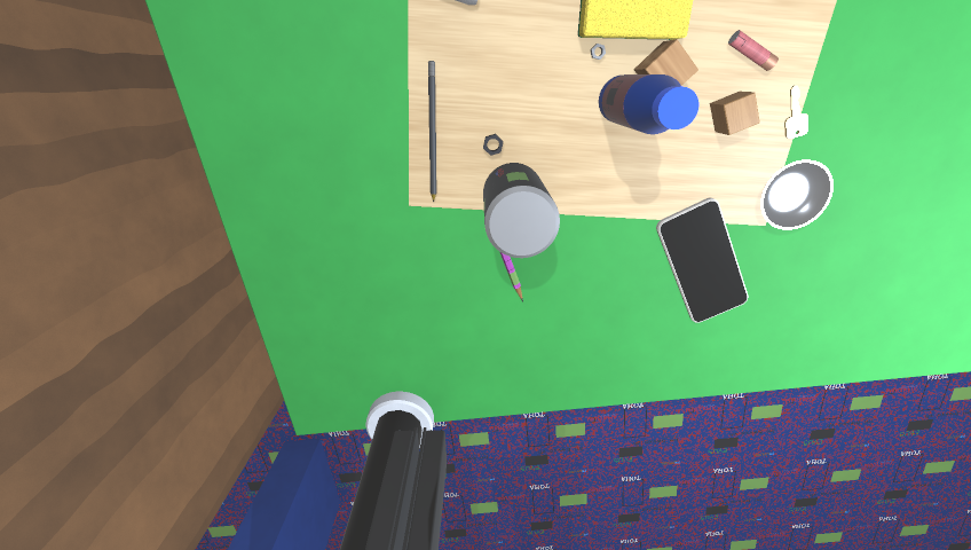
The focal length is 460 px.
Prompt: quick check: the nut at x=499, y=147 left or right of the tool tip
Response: Right

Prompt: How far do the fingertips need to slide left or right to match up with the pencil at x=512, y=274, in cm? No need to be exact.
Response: Right 5 centimeters

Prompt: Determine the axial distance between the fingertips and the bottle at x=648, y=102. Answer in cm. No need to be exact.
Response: 31 centimeters

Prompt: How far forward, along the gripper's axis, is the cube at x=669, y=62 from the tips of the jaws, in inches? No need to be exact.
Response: 16 inches

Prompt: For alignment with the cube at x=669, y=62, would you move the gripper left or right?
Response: Right

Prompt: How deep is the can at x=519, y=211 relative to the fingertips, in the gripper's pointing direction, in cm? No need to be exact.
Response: 31 centimeters

